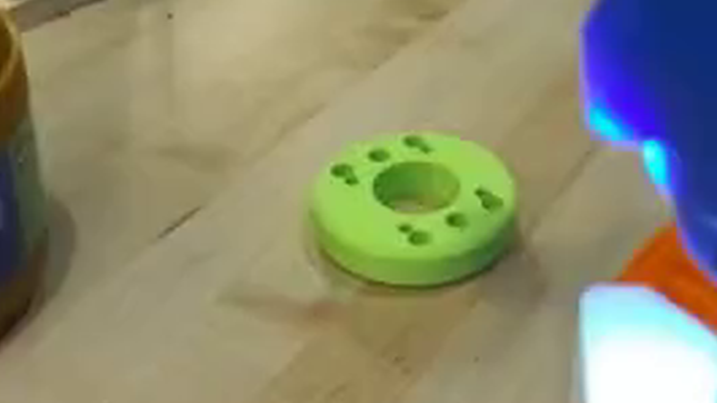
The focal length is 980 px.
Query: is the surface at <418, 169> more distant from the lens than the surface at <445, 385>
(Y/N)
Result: Y
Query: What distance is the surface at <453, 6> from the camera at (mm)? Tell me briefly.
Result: Close to 599 mm.
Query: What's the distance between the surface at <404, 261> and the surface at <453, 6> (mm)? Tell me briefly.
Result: Best guess: 253 mm.
